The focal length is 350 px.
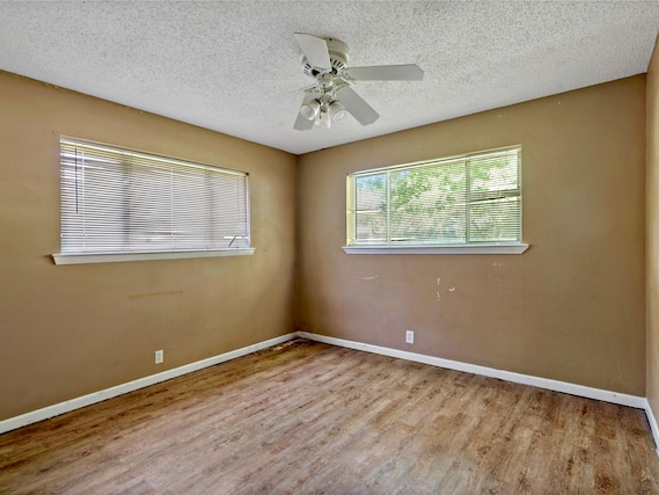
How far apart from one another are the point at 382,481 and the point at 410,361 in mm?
1926

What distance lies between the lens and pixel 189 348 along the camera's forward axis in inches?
134

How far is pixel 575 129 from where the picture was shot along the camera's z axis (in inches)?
112

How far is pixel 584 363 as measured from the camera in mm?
2827

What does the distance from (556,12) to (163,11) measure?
79.7 inches

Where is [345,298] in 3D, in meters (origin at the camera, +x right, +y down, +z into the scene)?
(0.19, 0.61, 4.22)

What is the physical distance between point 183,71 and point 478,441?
308cm

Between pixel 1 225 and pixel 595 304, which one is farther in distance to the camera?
pixel 595 304

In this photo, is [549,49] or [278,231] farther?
[278,231]

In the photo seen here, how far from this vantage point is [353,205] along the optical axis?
4.23 metres

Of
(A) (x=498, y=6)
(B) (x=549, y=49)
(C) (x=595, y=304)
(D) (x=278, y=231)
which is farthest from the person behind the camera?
(D) (x=278, y=231)

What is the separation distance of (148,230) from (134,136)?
815 mm

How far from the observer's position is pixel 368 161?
402cm

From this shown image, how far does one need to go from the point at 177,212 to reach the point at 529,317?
3316 millimetres

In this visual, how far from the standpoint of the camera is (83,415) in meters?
2.53

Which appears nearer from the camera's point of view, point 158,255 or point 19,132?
point 19,132

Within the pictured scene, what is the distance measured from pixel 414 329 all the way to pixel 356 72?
2.62m

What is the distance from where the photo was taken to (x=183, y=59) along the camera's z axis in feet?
7.33

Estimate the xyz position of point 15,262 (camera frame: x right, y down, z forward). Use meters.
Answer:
(-2.13, 0.10, 2.35)

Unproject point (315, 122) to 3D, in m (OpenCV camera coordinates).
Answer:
(-0.10, -0.86, 2.44)

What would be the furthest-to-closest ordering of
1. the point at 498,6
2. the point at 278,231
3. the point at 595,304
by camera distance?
1. the point at 278,231
2. the point at 595,304
3. the point at 498,6

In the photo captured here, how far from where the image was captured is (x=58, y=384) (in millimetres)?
2544

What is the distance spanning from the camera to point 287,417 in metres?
2.53
